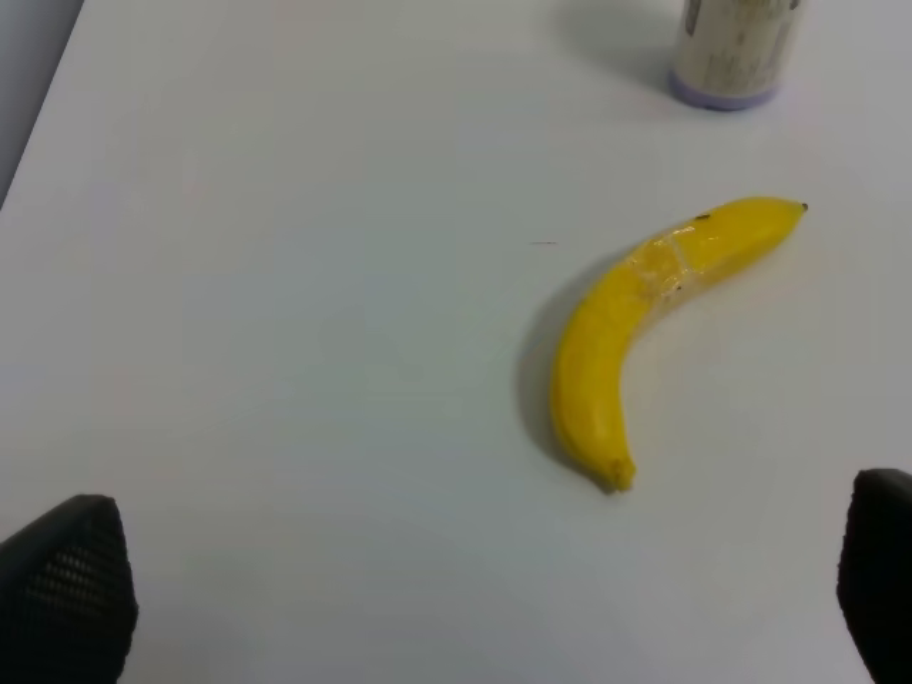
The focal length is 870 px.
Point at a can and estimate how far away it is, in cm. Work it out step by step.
Pixel: (734, 54)
Opposite edges: (677, 39), (785, 60)
Size in pixels = √((785 − 677)² + (60 − 39)²) = 110 px
Physical size ≈ 5.7 cm
Distance from the camera = focal length × physical size ÷ size in pixels = 870 × 5.7 ÷ 110 = 45.1 cm
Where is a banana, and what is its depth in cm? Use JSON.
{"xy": [643, 317], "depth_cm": 39.8}
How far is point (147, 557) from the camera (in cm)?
36.1
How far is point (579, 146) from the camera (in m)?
0.48
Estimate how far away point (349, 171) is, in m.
0.48
